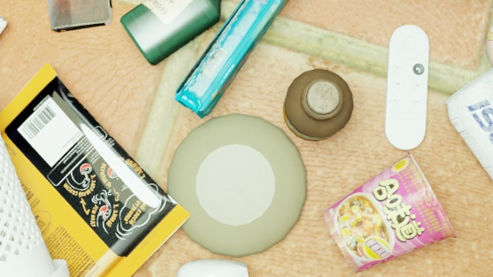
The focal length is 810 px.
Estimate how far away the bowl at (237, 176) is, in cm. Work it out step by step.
Edges: (237, 113), (237, 257)
True span parallel to the image plane ≈ 15.0 cm
Apparent span = 257 - 113 = 144 px
Distance = focal length * true span / apparent span = 810 * 15.0 / 144 = 84.4 cm
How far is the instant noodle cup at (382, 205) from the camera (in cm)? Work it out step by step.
Edges: (338, 246), (433, 192)
True span parallel to the image plane ≈ 11.2 cm
Apparent span = sqrt((433 - 338)^2 + (246 - 192)^2) = 109 px
Distance = focal length * true span / apparent span = 810 * 11.2 / 109 = 83.2 cm
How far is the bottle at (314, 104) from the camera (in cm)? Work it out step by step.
Edges: (318, 68), (318, 140)
True span parallel to the image plane ≈ 7.2 cm
Apparent span = 140 - 68 = 72 px
Distance = focal length * true span / apparent span = 810 * 7.2 / 72 = 81.0 cm
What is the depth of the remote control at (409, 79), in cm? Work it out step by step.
Edges: (410, 24), (404, 150)
True span parallel to the image plane ≈ 13.7 cm
Apparent span = sqrt((410 - 404)^2 + (150 - 24)^2) = 126 px
Distance = focal length * true span / apparent span = 810 * 13.7 / 126 = 88.1 cm
